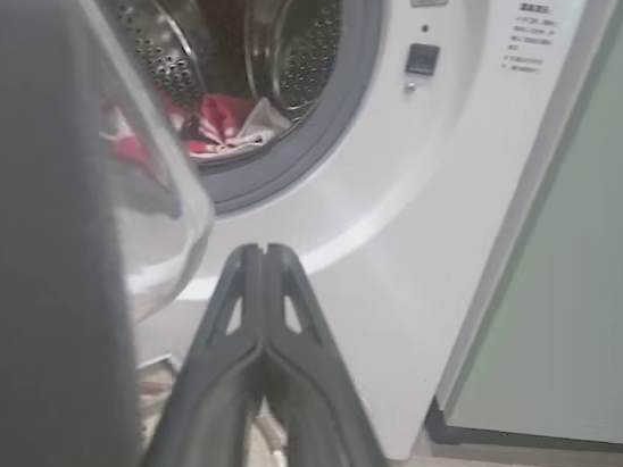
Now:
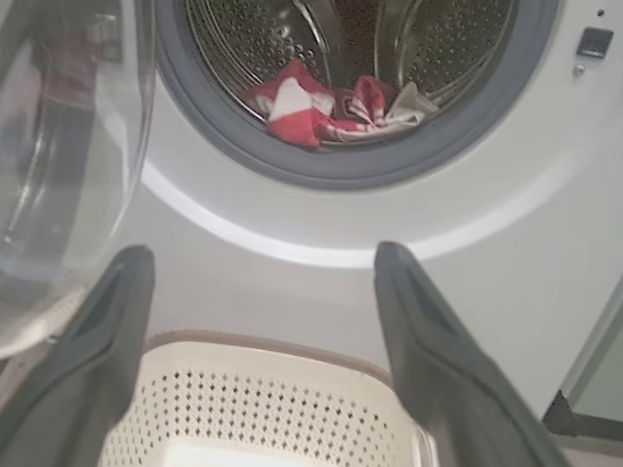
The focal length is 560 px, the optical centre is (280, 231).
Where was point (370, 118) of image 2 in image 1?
[219, 138]
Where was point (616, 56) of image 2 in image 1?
[445, 72]
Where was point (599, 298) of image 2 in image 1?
[457, 314]
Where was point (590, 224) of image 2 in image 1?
[438, 242]
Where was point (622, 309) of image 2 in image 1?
[483, 322]
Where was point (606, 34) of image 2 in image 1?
[433, 50]
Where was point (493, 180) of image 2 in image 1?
[340, 200]
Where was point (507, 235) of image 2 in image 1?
[358, 257]
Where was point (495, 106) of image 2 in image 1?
[331, 125]
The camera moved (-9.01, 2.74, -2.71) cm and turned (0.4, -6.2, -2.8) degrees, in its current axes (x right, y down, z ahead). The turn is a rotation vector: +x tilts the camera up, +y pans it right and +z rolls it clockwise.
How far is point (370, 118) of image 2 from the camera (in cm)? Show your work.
Same point in image 1: (219, 138)
Lens distortion: small
Without the rotation = (219, 138) rotated by (-0.4, 6.2, 2.8) degrees = (284, 141)
Parallax in x = 284 - 370 = -86 px
Pixels from centre = 284 - 280 = 4 px
Depth = (focal length × move right - pixels from centre × move ahead) / parallax = (560 × (-9.01) - 4 × (-2.71)) / (-86) = (-5045.6 - (-10.84)) / (-86) = -5034.76 / (-86) = 58.5 cm
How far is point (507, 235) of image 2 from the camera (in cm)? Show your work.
Same point in image 1: (358, 257)
Lens distortion: small
Without the rotation = (358, 257) rotated by (-0.4, 6.2, 2.8) degrees = (419, 267)
Parallax in x = 419 - 507 = -88 px
Pixels from centre = 419 - 280 = 139 px
Depth = (focal length × move right - pixels from centre × move ahead) / parallax = (560 × (-9.01) - 139 × (-2.71)) / (-88) = (-5045.6 - (-376.69)) / (-88) = -4668.91 / (-88) = 53.1 cm
